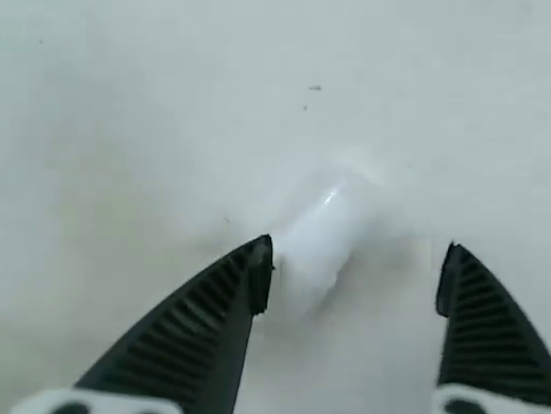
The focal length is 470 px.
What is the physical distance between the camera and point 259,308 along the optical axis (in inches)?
4.99

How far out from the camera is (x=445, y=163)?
0.437 ft

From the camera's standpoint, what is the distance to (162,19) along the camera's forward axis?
0.445 feet

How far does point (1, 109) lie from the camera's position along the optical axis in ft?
0.497

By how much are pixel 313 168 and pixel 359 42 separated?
0.122 ft

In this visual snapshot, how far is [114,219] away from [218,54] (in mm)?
62

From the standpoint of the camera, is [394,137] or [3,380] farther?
[3,380]

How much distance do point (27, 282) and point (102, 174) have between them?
0.050 metres

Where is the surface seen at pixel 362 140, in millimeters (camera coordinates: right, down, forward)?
(25, -19, 135)

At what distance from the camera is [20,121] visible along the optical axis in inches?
5.97

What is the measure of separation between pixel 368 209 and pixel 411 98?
0.112 ft

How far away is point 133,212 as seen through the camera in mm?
154

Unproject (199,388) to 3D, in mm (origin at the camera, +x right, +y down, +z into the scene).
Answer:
(-14, 33, 87)

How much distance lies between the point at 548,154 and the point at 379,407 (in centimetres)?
9.8

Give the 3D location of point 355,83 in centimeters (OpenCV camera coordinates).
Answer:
(2.2, -3.4, 13.1)

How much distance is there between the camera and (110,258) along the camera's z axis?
0.160 meters

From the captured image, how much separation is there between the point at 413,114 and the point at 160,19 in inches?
2.99

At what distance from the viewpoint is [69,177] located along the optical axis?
154mm

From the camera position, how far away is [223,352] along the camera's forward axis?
0.099 meters
